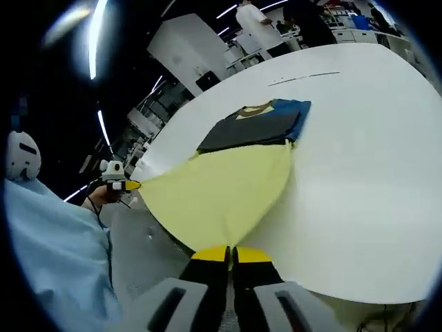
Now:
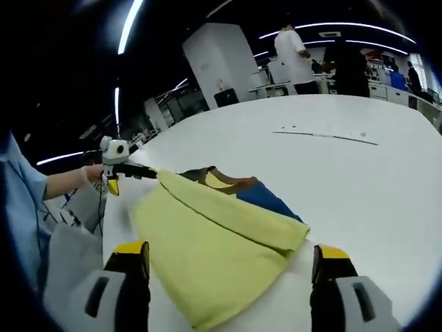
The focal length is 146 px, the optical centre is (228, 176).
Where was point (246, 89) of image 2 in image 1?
[224, 67]
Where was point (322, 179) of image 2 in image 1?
[310, 95]
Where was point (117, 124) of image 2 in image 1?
[109, 145]
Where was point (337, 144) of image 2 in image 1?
[313, 78]
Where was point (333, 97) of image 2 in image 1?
[306, 50]
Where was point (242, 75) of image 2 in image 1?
[215, 56]
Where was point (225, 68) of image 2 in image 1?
[197, 55]
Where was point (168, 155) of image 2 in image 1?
[190, 131]
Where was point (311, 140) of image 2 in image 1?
[296, 81]
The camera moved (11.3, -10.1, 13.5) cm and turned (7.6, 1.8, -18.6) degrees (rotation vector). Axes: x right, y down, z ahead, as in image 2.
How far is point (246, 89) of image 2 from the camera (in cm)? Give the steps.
Same point in image 1: (224, 67)
Lens distortion: too large to triangulate
Estimated depth ≈ 245.8 cm
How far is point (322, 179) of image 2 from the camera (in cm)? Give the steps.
Same point in image 1: (310, 95)
Lens distortion: too large to triangulate
Estimated depth ≈ 19.3 cm
